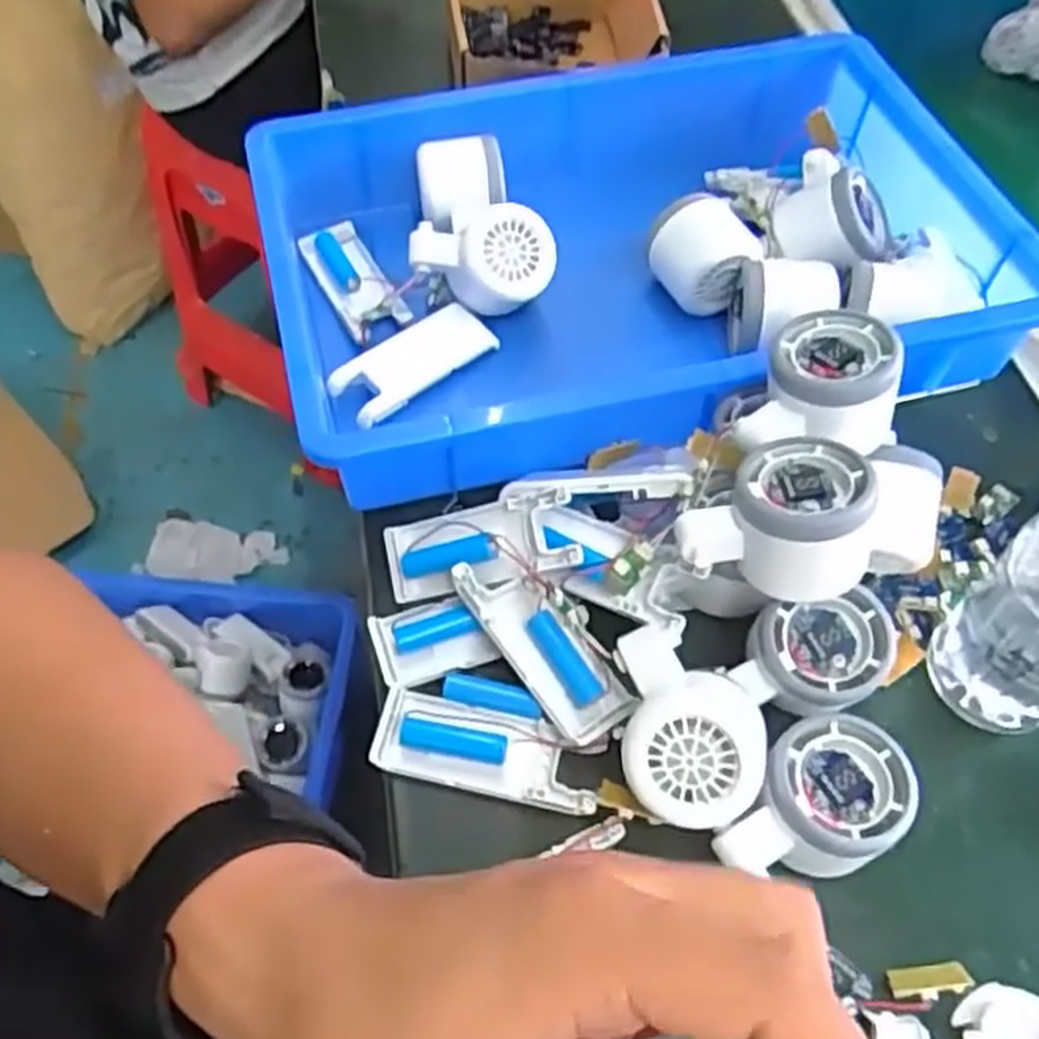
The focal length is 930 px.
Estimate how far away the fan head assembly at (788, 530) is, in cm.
41.1
